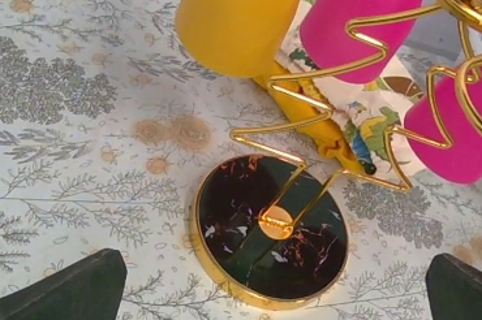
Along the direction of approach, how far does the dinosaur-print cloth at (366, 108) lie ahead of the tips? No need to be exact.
35 cm
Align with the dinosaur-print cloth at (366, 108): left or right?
right
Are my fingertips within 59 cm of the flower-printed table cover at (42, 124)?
yep
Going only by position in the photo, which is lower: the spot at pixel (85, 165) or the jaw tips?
the jaw tips
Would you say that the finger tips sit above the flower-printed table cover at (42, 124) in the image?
nope
